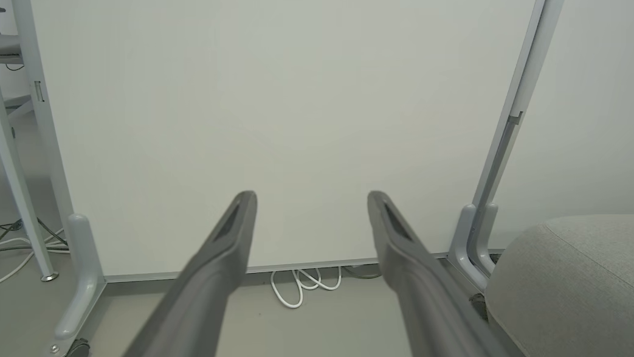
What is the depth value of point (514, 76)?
0.688 metres.
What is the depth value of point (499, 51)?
0.655 metres.
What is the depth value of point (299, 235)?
0.747 metres.
